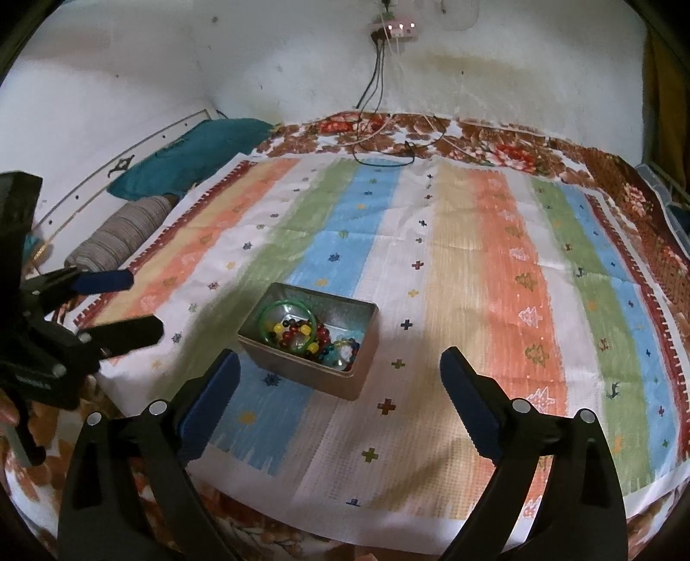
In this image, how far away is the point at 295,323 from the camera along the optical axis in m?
0.354

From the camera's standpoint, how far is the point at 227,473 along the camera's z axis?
0.205m

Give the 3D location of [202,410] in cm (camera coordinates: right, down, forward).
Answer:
(-4.9, 4.4, 7.5)

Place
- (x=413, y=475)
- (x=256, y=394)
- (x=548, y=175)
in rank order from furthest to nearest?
1. (x=548, y=175)
2. (x=256, y=394)
3. (x=413, y=475)

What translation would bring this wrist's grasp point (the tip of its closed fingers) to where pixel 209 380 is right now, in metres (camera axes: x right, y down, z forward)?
(-0.051, 0.000, -0.045)

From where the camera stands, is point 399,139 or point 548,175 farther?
point 399,139

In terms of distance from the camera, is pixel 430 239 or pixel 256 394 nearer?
pixel 256 394

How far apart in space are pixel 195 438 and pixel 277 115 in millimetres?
1291

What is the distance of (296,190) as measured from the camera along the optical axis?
64.9cm

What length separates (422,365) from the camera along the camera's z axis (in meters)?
0.292

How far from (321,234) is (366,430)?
359mm

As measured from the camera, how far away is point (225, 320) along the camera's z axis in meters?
0.370

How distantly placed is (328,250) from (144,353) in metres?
0.366

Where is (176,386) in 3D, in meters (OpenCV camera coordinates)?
(-0.228, 0.142, 0.290)

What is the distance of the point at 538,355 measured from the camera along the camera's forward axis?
271 millimetres

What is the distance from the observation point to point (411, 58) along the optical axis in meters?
0.698

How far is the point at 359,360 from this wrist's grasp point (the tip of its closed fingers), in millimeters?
133

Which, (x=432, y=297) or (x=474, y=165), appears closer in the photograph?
(x=432, y=297)

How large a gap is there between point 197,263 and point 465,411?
0.537 m

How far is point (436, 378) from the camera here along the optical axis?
0.276 meters

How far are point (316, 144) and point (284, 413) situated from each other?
885 millimetres

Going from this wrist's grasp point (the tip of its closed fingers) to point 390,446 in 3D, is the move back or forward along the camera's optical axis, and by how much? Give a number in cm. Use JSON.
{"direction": "forward", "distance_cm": 9.7}

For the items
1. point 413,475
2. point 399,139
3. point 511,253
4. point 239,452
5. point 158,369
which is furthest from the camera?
point 399,139

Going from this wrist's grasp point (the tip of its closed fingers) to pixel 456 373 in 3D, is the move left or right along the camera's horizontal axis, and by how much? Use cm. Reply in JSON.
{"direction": "right", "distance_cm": 4.4}

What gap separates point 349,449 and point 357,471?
2.5 cm

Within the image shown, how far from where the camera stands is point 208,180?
78.4 cm

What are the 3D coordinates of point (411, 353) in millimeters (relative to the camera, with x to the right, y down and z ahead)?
(81, 86, 307)
